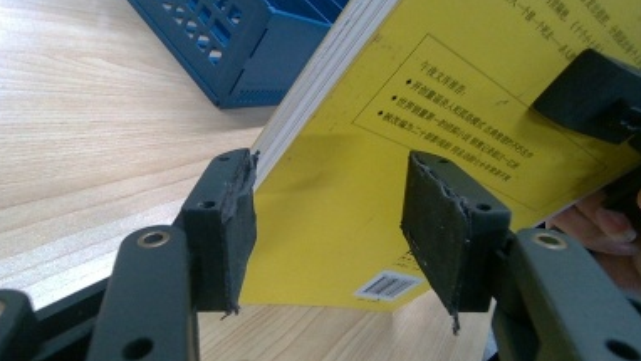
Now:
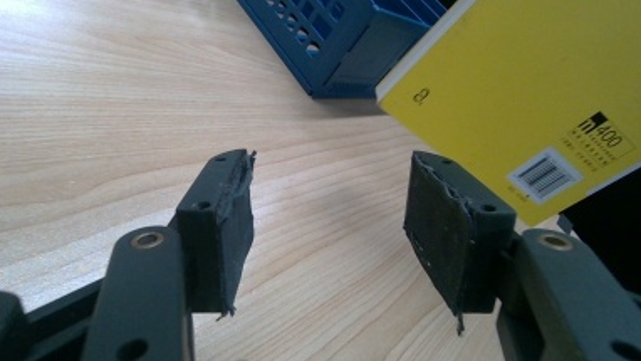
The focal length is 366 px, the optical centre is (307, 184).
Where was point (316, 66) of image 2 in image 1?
[219, 74]
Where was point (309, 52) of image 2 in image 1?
[211, 60]
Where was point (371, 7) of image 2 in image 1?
[267, 9]
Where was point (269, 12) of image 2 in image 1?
[166, 18]
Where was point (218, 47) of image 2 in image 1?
[104, 59]
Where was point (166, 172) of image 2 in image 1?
[17, 210]
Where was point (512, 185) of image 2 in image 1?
hidden
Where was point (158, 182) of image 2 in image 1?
[3, 224]
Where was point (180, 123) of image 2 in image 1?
[42, 150]
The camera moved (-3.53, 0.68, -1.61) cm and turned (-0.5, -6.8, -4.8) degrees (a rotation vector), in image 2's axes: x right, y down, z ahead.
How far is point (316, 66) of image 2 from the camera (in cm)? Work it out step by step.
Same point in image 1: (219, 74)
Lens distortion: small
Corrected for the turn = (219, 74) rotated by (0.5, 6.8, 4.8) degrees = (273, 68)
Parallax in x = 273 - 316 = -43 px
Pixels from centre = 273 - 307 = -34 px
Depth = (focal length · move right - pixels from centre · move ahead) / parallax = (366 · (-3.53) - (-34) · (-1.61)) / (-43) = (-1291.98 - 54.74) / (-43) = -1346.72 / (-43) = 31.3 cm
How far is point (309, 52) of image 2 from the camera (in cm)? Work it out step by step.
Same point in image 1: (211, 60)
Lens distortion: small
Corrected for the turn = (211, 60) rotated by (0.5, 6.8, 4.8) degrees = (266, 54)
Parallax in x = 266 - 309 = -43 px
Pixels from centre = 266 - 307 = -41 px
Depth = (focal length · move right - pixels from centre · move ahead) / parallax = (366 · (-3.53) - (-41) · (-1.61)) / (-43) = (-1291.98 - 66.01) / (-43) = -1357.99 / (-43) = 31.6 cm
